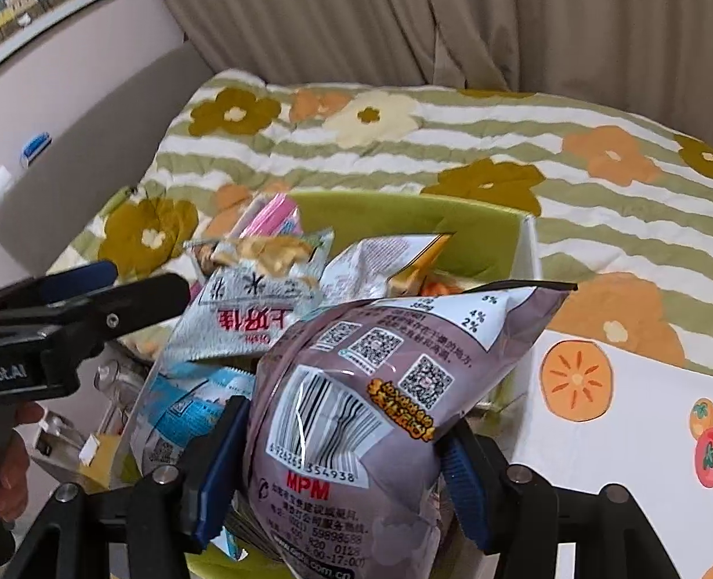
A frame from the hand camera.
The distance from the camera to the spot at (178, 104) exceeds that to the spot at (131, 79) by six inches.
The spot at (372, 129) has a depth from the camera of thirty-five inches.
distance from the spot at (131, 79) to the spot at (424, 494) is roughly fifty-seven inches
The distance between the lens and the spot at (196, 62) is forty-four inches.
